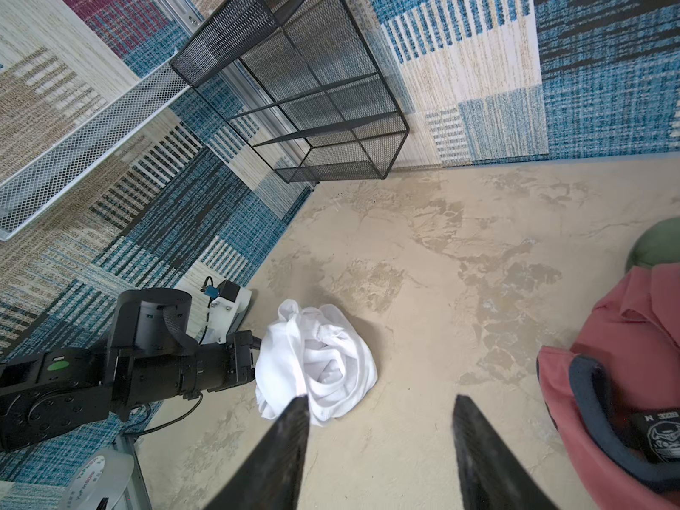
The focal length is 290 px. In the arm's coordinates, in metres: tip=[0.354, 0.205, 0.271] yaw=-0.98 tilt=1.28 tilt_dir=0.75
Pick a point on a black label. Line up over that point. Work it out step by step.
Black label: at (672, 434)
Where the gripper would land: (516, 498)
Offset right in the picture ≈ 0.115 m
Offset up in the picture ≈ 0.018 m
Picture right, in the arm's axes = (cos(yaw), sin(yaw)) = (cos(-0.98), sin(-0.98)) = (0.557, -0.830)
Picture up, in the arm's axes = (-sin(yaw), cos(yaw)) = (0.830, 0.557)
Move = offset right × picture right + offset up × picture up = 0.115 × (0.557, -0.830) + 0.018 × (0.830, 0.557) = (0.079, -0.085) m
Target = tip + move = (0.354, 0.205) + (0.079, -0.085) = (0.433, 0.120) m
Distance to move = √(0.079² + (-0.085)²) = 0.116 m
Lined up to begin with (within 0.02 m)? 0.116 ≥ 0.02, so no
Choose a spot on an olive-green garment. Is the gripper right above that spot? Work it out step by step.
Olive-green garment: at (678, 238)
Where the gripper would land: (516, 498)
Offset right in the picture ≈ 0.220 m
Offset up in the picture ≈ 0.177 m
Picture right, in the arm's axes = (cos(yaw), sin(yaw)) = (cos(-0.98), sin(-0.98)) = (0.557, -0.830)
Picture up, in the arm's axes = (-sin(yaw), cos(yaw)) = (0.830, 0.557)
Move = offset right × picture right + offset up × picture up = 0.220 × (0.557, -0.830) + 0.177 × (0.830, 0.557) = (0.269, -0.084) m
Target = tip + move = (0.354, 0.205) + (0.269, -0.084) = (0.623, 0.121) m
Distance to move = √(0.269² + (-0.084)²) = 0.282 m
Lined up (within 0.02 m)? 0.282 ≥ 0.02, so no
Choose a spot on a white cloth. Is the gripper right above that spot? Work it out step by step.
White cloth: at (315, 360)
Where the gripper would land: (516, 498)
Offset right in the picture ≈ -0.212 m
Offset up in the picture ≈ 0.148 m
Picture right, in the arm's axes = (cos(yaw), sin(yaw)) = (cos(-0.98), sin(-0.98)) = (0.557, -0.830)
Picture up, in the arm's axes = (-sin(yaw), cos(yaw)) = (0.830, 0.557)
Move = offset right × picture right + offset up × picture up = -0.212 × (0.557, -0.830) + 0.148 × (0.830, 0.557) = (0.005, 0.258) m
Target = tip + move = (0.354, 0.205) + (0.005, 0.258) = (0.359, 0.463) m
Distance to move = √(0.005² + 0.258²) = 0.258 m
Lined up (within 0.02 m)? 0.258 ≥ 0.02, so no
